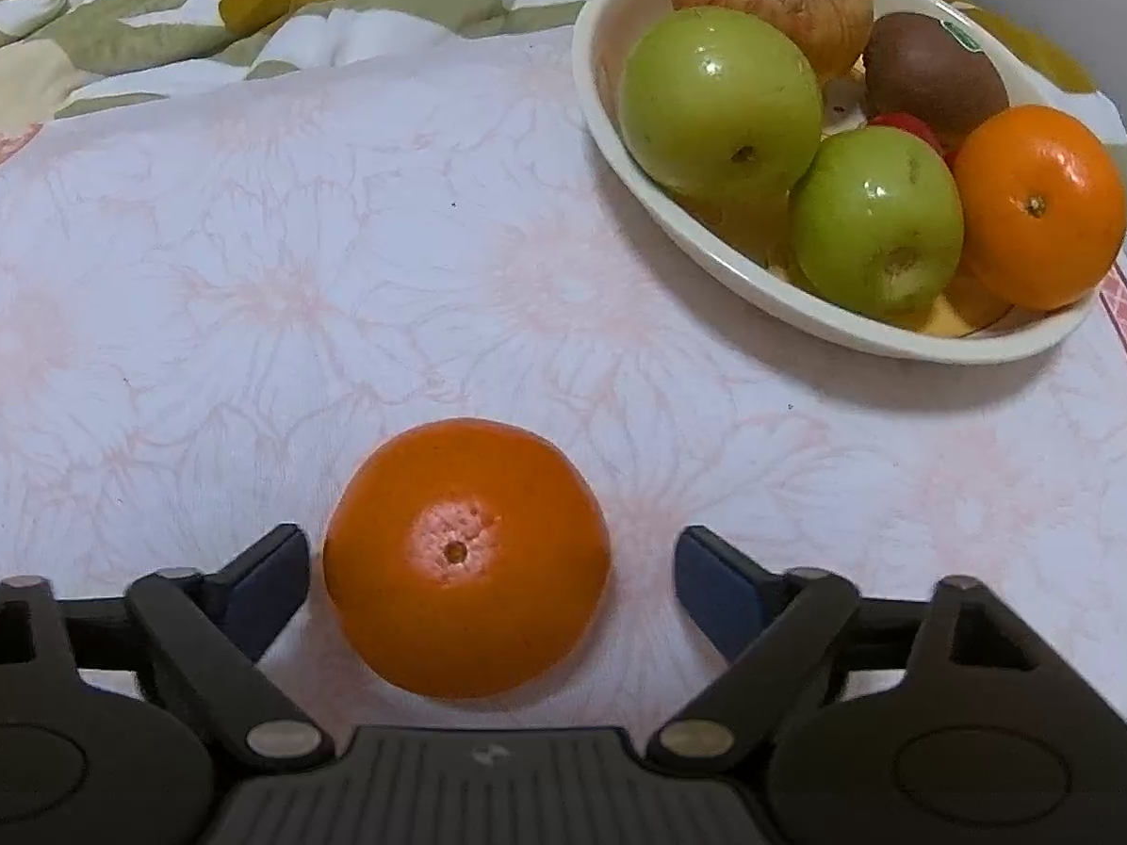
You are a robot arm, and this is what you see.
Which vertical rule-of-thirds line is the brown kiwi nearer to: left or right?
Right.

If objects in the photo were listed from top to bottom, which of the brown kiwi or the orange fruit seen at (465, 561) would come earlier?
The brown kiwi.

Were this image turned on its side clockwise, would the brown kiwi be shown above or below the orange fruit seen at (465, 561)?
Below.

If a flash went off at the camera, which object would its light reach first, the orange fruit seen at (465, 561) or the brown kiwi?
The orange fruit.

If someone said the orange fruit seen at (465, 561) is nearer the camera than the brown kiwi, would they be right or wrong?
Right.

